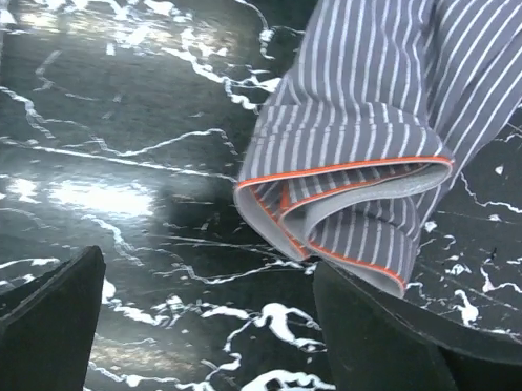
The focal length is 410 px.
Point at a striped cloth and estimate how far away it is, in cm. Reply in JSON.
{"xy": [418, 59], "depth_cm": 20.2}
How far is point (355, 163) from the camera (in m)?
0.17
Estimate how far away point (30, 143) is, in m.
0.23
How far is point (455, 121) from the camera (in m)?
0.20
